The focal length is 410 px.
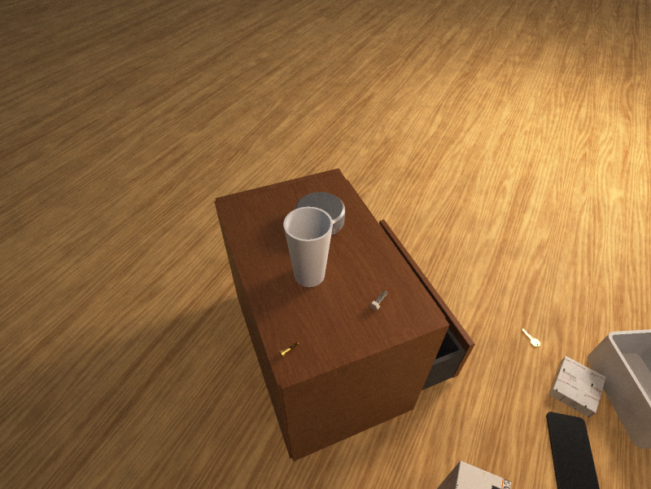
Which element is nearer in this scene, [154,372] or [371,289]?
[371,289]

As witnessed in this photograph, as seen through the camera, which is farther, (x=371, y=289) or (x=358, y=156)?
(x=358, y=156)

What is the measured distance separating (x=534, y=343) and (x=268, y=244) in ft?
2.070

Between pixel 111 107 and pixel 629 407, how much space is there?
70.36 inches

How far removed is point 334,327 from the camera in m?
0.581

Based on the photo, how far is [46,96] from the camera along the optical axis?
1.622 metres

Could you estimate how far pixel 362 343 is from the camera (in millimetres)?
564

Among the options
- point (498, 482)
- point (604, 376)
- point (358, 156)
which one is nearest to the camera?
point (498, 482)

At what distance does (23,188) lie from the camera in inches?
48.97

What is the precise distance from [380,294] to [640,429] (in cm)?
57.3

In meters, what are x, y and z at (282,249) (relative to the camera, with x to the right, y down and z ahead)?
(-0.070, 0.009, 0.678)

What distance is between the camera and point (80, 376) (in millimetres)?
845

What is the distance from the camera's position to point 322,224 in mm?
592

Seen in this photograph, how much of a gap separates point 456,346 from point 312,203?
14.91 inches

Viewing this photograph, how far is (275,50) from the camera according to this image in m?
1.945

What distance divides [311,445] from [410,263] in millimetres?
400

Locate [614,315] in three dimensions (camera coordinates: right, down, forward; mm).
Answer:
(671, 165, 962)

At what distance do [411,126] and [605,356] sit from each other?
969 millimetres

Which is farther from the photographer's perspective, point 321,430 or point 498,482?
point 321,430

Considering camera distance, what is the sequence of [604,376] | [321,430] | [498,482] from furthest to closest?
1. [604,376]
2. [321,430]
3. [498,482]

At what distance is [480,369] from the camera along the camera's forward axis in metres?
0.867

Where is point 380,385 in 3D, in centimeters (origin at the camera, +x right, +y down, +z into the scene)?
(8.5, 21.8, 64.4)

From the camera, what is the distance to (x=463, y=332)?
30.02 inches
